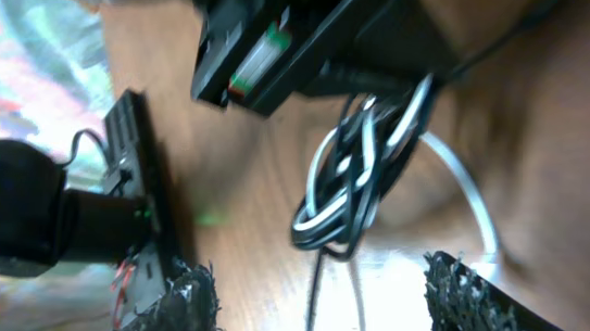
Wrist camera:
Operator: How far off is point (248, 12) from point (209, 22)? Measure in centimetres. Digits only.
Robot: 2.1
Operator: From where the camera sits, does point (586, 69) lie nearer than point (311, 327)?
Robot: Yes.
Operator: Ranking point (248, 12) and point (574, 27) by distance from the camera, which comes out farther?
Robot: point (574, 27)
Operator: Could you estimate how far point (567, 85) is from the camera? Measure in centimetres. Digits only.
Robot: 17.0
Operator: If you stretched a string from point (574, 27) straight to point (537, 183), how long would it be? Measure in centimetres. Digits only.
Robot: 8.5
